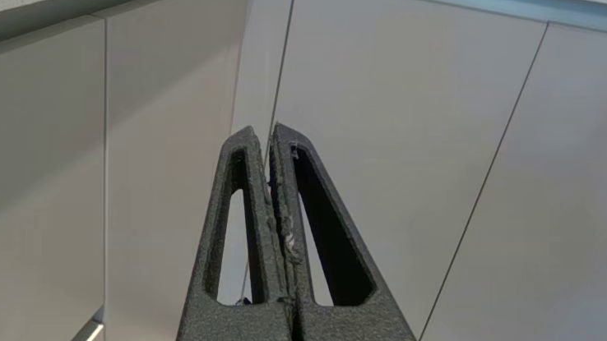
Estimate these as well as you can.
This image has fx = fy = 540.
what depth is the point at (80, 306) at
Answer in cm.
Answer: 51.3 centimeters
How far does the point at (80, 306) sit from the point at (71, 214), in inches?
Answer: 4.8 inches
